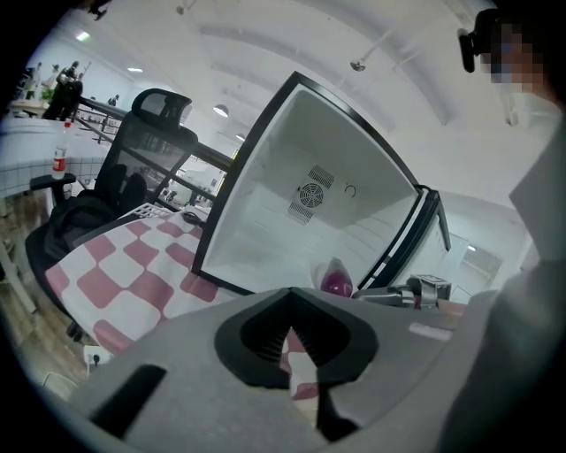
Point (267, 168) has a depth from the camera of 415 mm.
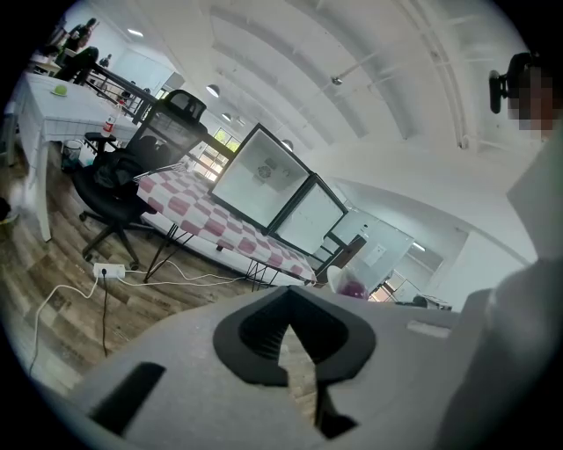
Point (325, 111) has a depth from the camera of 2900 mm.
